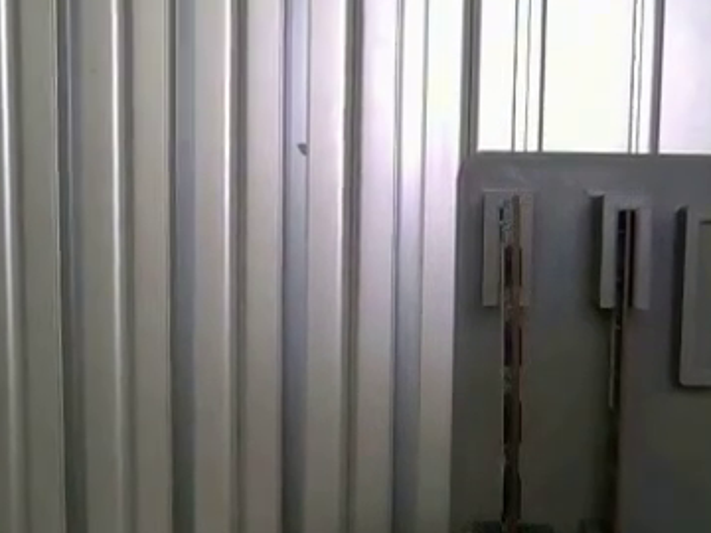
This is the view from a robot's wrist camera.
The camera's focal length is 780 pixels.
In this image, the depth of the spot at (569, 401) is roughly 25 centimeters.
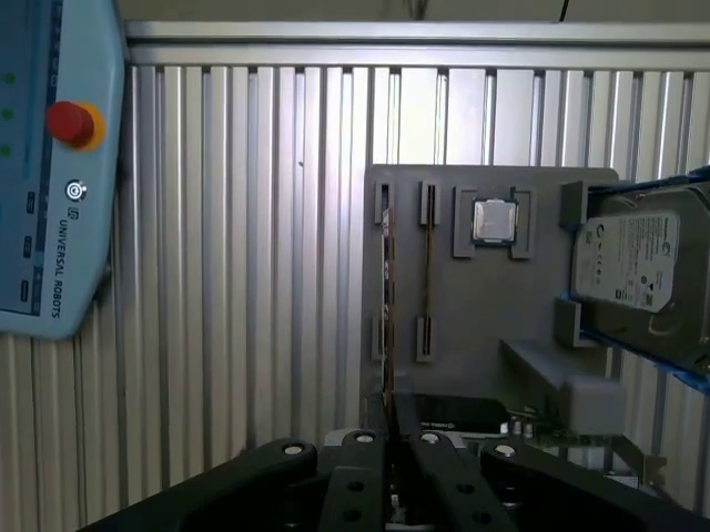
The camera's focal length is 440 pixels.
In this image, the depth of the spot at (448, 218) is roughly 36 centimeters.
